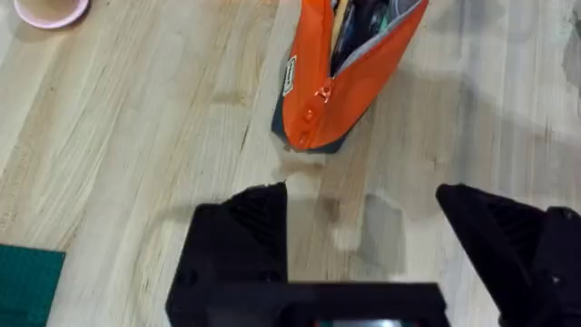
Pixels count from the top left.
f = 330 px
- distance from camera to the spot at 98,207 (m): 0.333
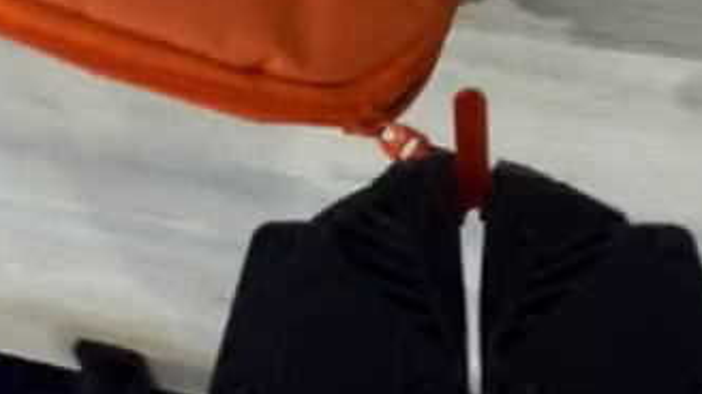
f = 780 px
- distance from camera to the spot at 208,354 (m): 0.504
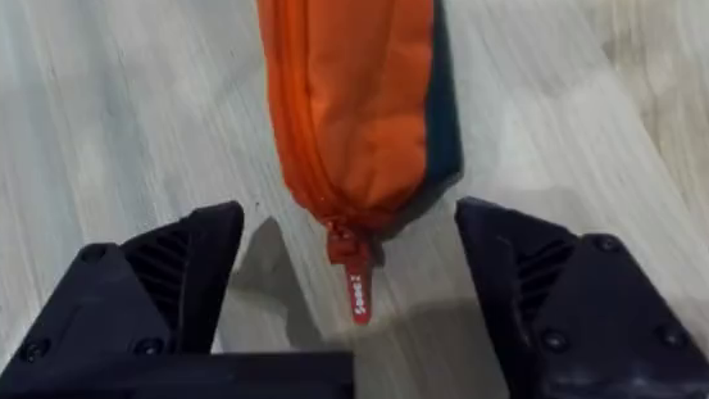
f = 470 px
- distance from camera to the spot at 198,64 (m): 0.254
